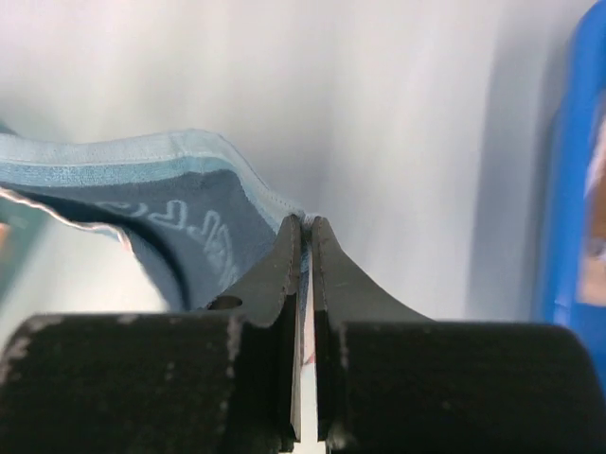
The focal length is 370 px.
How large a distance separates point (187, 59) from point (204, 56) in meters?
0.022

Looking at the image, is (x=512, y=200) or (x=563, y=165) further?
(x=512, y=200)

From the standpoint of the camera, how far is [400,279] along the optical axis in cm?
36.1

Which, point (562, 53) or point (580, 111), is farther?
point (562, 53)

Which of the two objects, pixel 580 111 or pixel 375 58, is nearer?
pixel 580 111

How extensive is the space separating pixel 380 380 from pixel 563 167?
0.262 metres

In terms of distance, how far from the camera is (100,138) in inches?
18.70

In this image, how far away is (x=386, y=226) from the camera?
37.2 centimetres

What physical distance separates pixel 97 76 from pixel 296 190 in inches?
13.12

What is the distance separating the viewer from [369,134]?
1.288ft

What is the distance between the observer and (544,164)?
348 millimetres

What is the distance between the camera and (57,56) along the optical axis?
0.521 meters

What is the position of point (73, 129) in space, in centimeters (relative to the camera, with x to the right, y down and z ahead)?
(-31.3, -13.4, 48.9)

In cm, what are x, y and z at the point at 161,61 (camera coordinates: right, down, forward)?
(-18.8, -21.6, 47.3)

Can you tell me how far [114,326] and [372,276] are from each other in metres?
0.339

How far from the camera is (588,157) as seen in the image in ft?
0.781

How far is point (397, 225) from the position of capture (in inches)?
14.58
